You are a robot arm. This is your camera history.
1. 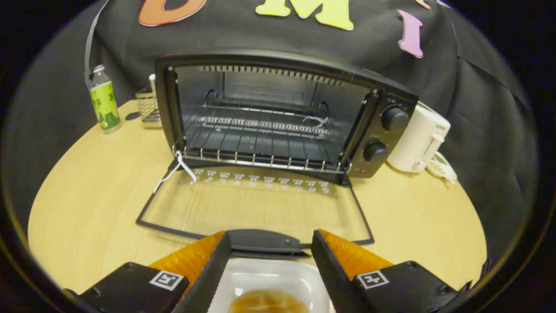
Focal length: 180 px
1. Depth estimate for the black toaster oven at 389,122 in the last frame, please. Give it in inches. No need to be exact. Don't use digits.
eight inches
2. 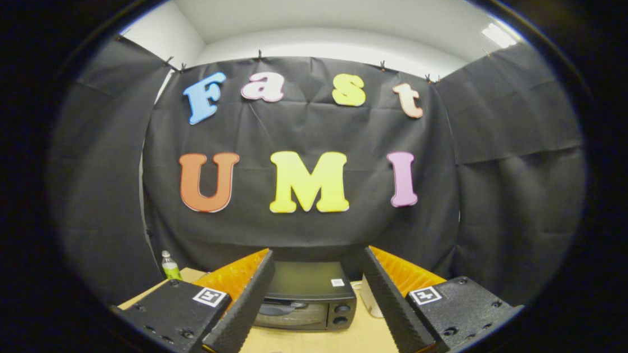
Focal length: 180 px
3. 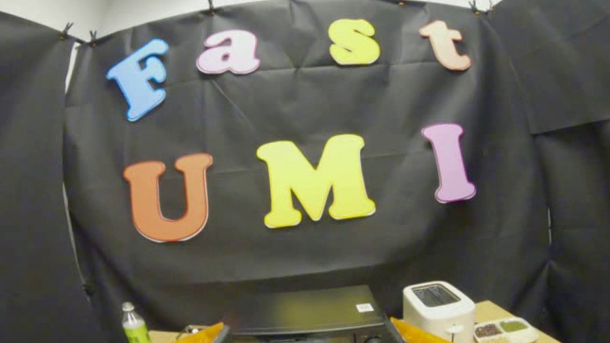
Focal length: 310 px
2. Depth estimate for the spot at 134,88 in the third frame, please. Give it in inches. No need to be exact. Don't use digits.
forty inches
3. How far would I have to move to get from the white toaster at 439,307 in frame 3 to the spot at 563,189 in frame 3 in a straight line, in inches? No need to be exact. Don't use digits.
thirty-two inches
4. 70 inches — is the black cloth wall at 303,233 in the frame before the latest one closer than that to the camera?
yes
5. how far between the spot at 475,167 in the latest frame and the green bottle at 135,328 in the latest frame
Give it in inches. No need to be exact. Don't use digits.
forty-seven inches
